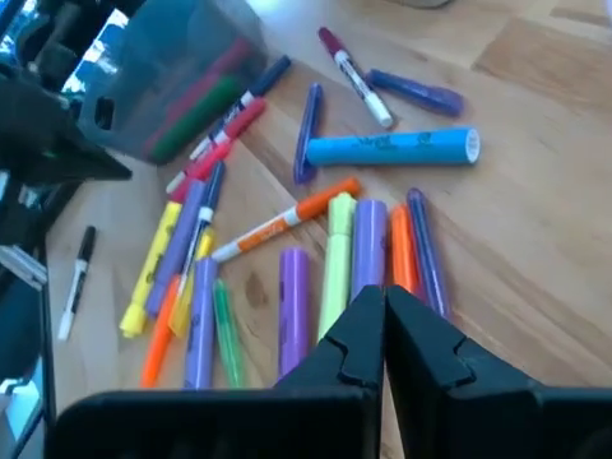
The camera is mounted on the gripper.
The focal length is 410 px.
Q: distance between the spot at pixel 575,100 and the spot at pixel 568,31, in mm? 44 millimeters.
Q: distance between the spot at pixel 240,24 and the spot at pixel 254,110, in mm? 79 millimeters.
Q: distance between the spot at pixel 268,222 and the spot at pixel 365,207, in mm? 100 millimeters.
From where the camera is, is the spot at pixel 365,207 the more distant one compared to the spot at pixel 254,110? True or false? False.
